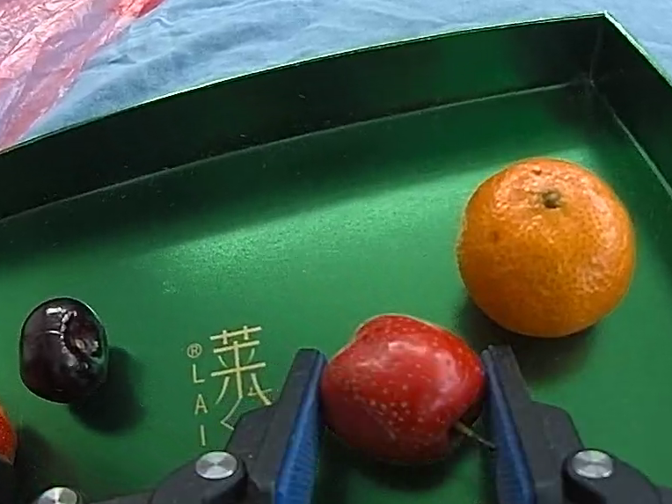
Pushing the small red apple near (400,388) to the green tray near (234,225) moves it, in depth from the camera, farther
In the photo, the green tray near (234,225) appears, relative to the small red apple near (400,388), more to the left.
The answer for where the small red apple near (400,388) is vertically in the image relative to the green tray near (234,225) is down.
